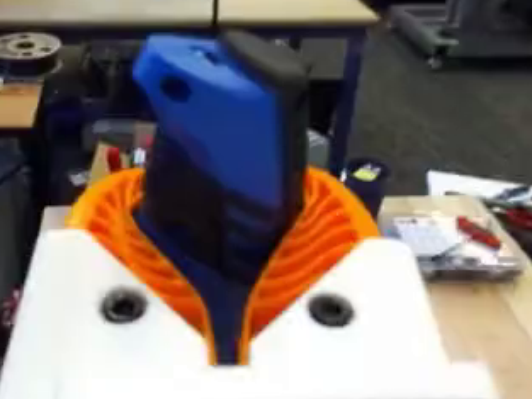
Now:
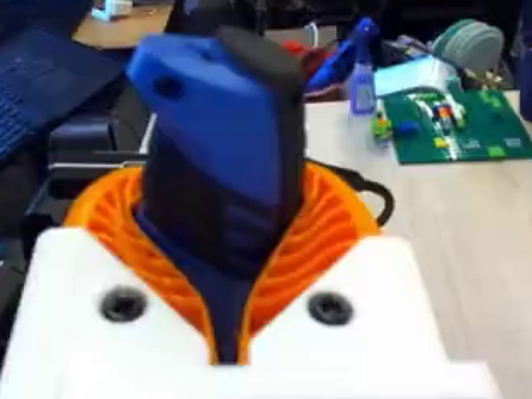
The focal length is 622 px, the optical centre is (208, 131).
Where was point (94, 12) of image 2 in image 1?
out of view
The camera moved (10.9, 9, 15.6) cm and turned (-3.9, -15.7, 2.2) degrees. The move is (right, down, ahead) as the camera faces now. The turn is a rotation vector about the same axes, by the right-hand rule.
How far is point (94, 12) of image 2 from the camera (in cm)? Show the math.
In image 1: out of view, so can't triangulate
Depth by eye ≈ 164.7 cm
